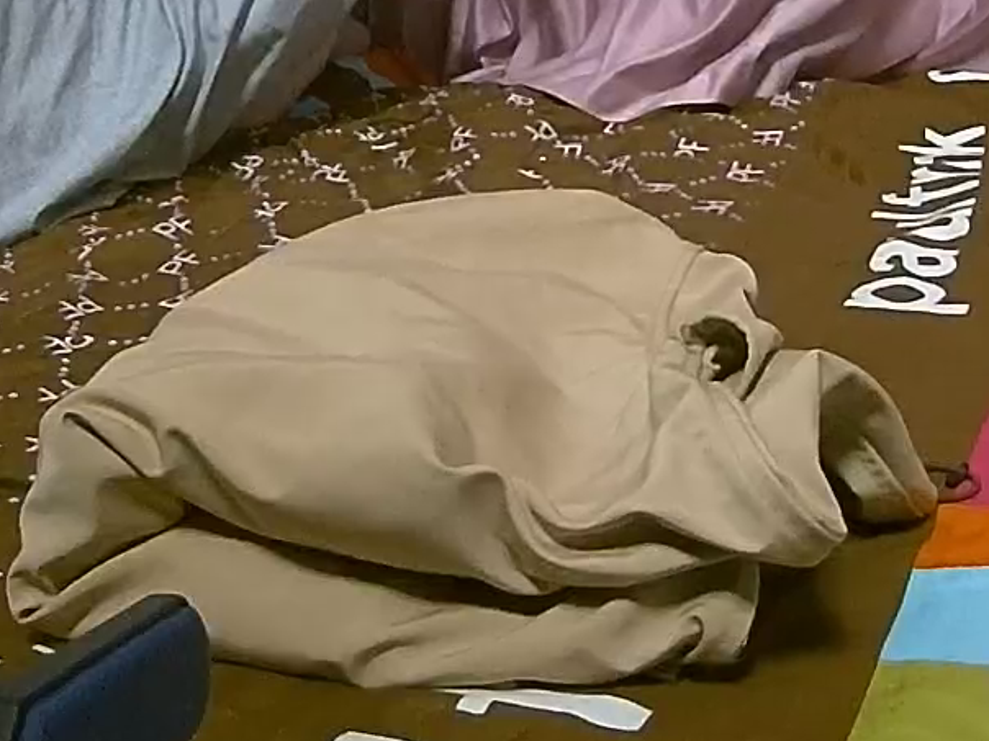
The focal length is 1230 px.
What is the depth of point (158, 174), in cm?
100.4
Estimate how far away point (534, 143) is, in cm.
104.8
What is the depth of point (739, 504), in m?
0.32
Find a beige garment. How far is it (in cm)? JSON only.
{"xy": [475, 440], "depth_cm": 36.0}
